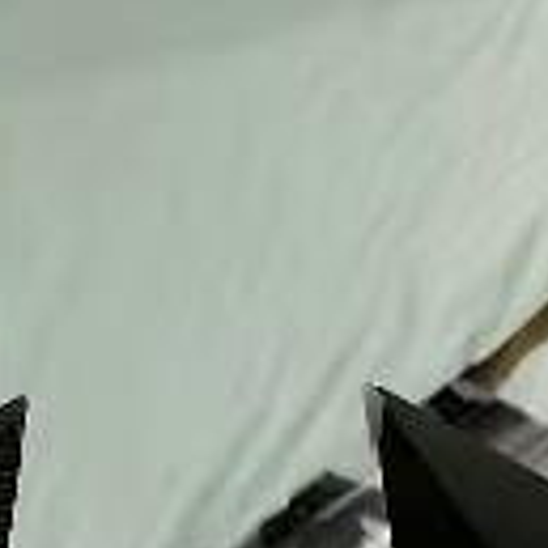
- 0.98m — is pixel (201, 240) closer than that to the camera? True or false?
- true
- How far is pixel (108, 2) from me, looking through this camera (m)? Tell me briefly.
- 0.325m or so.
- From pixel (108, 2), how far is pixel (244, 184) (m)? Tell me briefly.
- ~0.115m
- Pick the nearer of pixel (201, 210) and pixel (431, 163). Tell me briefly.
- Pixel (201, 210), it seems.
